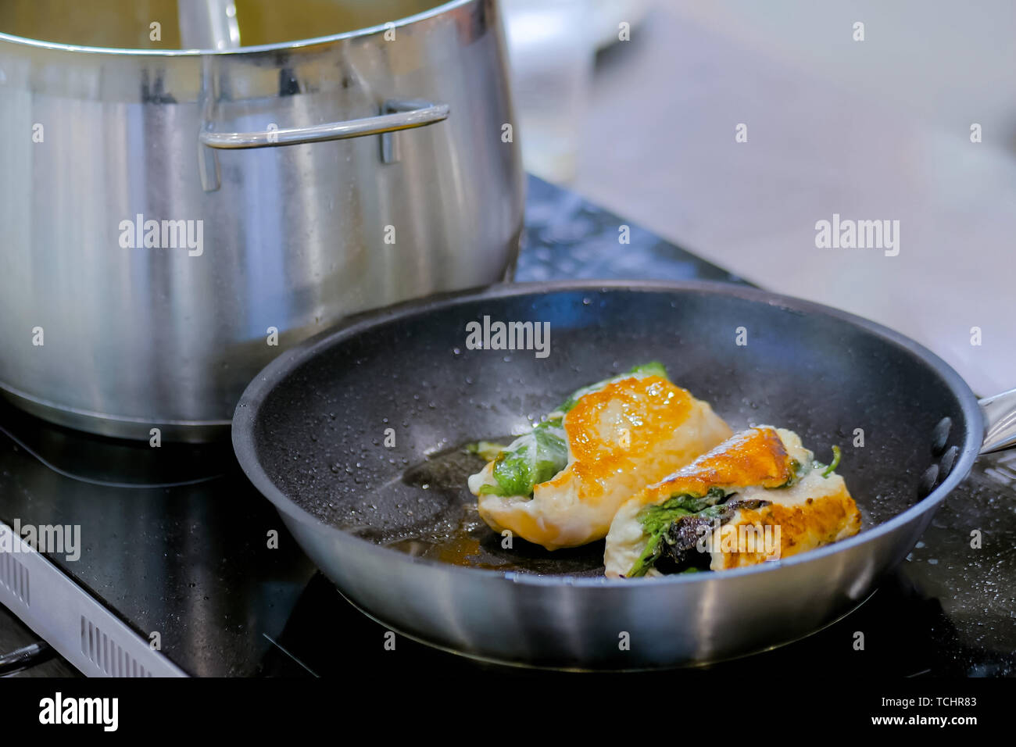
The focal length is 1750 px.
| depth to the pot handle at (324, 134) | 70 centimetres |
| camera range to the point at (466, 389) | 80 centimetres |
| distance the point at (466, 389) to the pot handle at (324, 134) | 15 centimetres |
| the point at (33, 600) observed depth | 70 centimetres |
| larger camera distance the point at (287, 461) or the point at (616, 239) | the point at (616, 239) |
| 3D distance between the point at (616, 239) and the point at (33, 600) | 39 centimetres |
